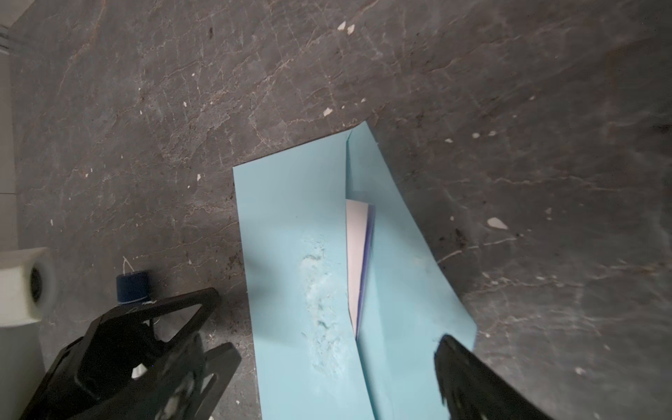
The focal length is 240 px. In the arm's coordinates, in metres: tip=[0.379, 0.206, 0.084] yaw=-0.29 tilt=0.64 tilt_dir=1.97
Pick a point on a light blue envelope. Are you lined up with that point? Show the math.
Light blue envelope: at (295, 187)
Going straight down, the gripper lands at: (363, 291)
Error right in the image ≈ -0.053 m
Error up in the image ≈ 0.068 m
Image right, in the arm's axes = (cos(yaw), sin(yaw)) = (cos(-0.29), sin(-0.29)) = (0.958, -0.286)
Image up, in the arm's axes = (-sin(yaw), cos(yaw)) = (0.286, 0.958)
Move = error right · image right + error up · image up = -0.053 · (0.958, -0.286) + 0.068 · (0.286, 0.958) = (-0.031, 0.080) m
New position = tip + move = (0.379, 0.206) + (-0.031, 0.080) = (0.348, 0.286) m
Length of the move = √((-0.031)² + 0.080²) = 0.086 m
Lined up (within 0.02 m)? 0.086 ≥ 0.02, so no
